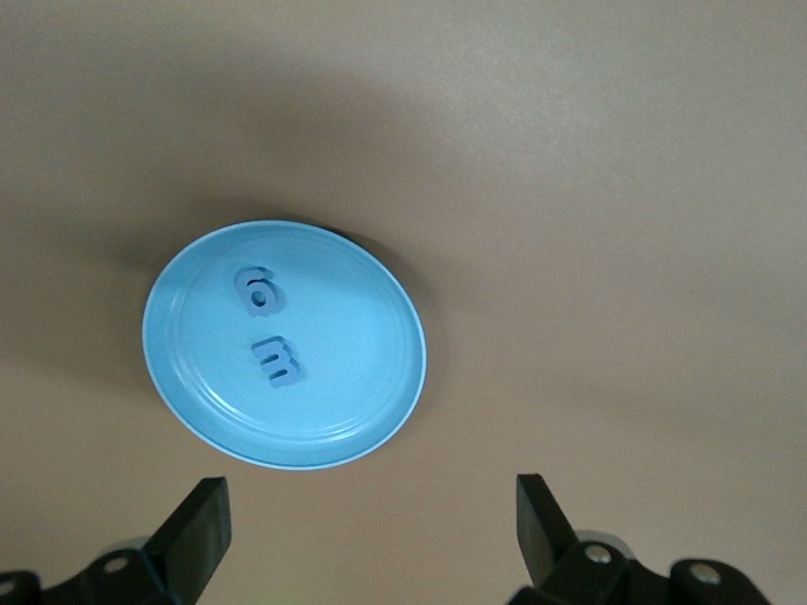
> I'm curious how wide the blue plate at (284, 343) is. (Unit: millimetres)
It measures about 194 millimeters.
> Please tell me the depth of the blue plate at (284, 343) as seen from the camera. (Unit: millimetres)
It's about 352 millimeters away.
